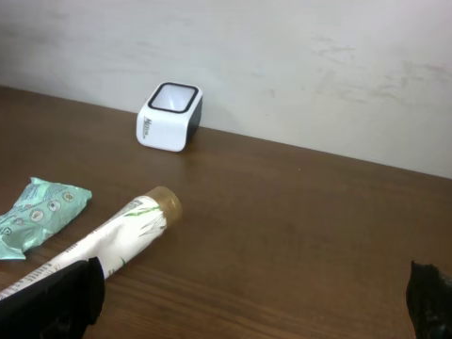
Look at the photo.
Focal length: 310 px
Suppose the image is cut in two down the middle and only the right piece is saved. Is the white tube in the saved piece?
(a) no
(b) yes
a
Which way should the white tube be pushed to move it toward the nearest side edge of the photo, right or left?
(a) right
(b) left
b
